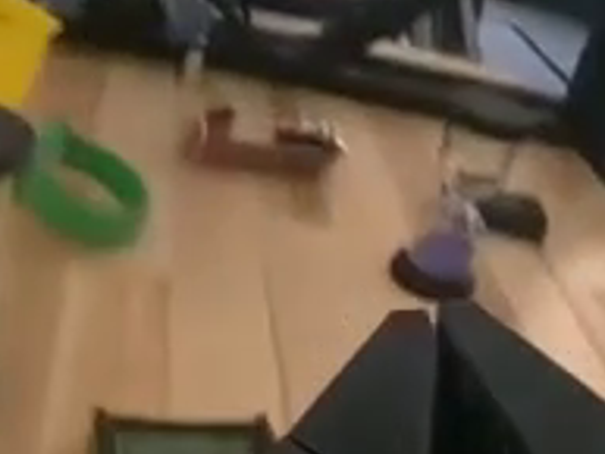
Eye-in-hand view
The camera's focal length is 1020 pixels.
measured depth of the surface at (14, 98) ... 561 mm
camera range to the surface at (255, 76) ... 737 mm
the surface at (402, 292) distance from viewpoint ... 510 mm
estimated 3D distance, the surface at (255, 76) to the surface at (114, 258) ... 302 mm
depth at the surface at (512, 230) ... 610 mm
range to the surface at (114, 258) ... 466 mm
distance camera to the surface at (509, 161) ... 727 mm
